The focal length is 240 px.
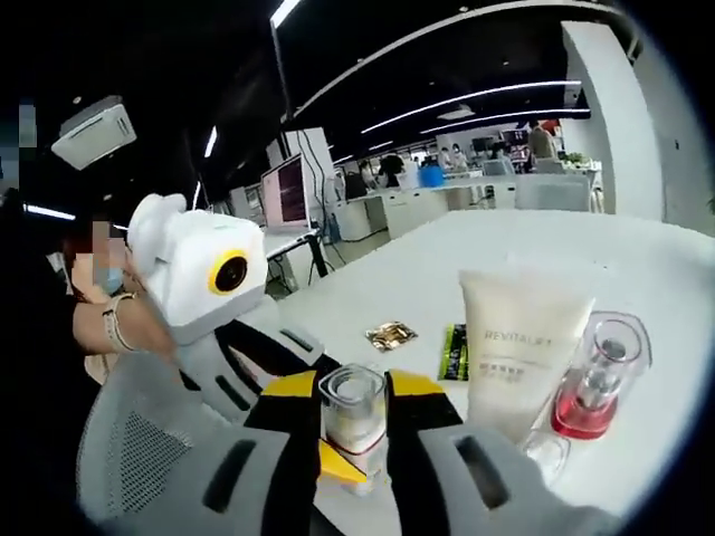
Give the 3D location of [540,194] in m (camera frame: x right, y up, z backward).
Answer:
(0.902, 0.356, -0.844)

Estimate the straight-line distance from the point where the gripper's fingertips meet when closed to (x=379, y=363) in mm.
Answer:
192

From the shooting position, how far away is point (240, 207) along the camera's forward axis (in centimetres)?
473.6

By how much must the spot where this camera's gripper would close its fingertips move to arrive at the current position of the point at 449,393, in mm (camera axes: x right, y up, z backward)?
(95, -86, -94)

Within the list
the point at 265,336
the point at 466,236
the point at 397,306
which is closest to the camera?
the point at 265,336

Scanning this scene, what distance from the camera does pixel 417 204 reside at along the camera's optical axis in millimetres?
2703

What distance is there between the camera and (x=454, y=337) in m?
0.305

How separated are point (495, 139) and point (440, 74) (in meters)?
1.797

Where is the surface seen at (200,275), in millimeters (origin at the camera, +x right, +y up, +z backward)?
(-74, -4, -96)

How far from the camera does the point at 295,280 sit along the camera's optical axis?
216.7cm

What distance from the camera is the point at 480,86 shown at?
9.434 feet

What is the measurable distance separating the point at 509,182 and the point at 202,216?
244.5 cm

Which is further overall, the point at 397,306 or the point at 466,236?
the point at 466,236

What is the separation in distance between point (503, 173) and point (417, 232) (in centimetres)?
287.2

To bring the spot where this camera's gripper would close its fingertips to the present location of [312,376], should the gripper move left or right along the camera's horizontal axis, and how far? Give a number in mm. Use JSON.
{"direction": "left", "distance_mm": 32}

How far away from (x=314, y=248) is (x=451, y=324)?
0.610 m

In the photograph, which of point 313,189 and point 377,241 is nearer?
point 377,241

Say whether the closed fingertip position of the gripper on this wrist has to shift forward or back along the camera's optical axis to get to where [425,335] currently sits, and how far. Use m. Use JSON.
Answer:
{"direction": "forward", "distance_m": 0.205}

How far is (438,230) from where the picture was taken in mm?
839

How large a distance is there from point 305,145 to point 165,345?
4875 mm

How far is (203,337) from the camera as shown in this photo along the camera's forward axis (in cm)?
11.4

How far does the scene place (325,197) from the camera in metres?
3.946

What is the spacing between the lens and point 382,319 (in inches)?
15.83

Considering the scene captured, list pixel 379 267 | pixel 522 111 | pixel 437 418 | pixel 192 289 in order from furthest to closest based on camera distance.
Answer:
pixel 522 111 → pixel 379 267 → pixel 192 289 → pixel 437 418

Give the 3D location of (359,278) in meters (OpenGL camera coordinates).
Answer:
(0.010, -0.028, -0.605)

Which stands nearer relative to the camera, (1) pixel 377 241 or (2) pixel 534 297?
(2) pixel 534 297

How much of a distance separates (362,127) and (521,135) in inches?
137.55
